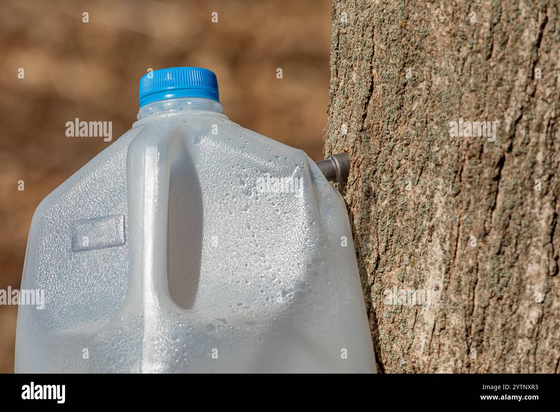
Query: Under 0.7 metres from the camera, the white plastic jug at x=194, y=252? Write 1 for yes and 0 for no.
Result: 1
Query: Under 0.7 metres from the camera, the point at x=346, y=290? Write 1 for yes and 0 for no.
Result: 1
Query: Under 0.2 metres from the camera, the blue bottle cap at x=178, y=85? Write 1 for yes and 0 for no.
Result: 0
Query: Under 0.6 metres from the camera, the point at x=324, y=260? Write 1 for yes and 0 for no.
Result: 1
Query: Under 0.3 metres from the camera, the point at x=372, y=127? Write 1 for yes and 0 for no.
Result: 0
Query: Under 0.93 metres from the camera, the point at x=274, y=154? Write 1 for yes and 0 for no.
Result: 1
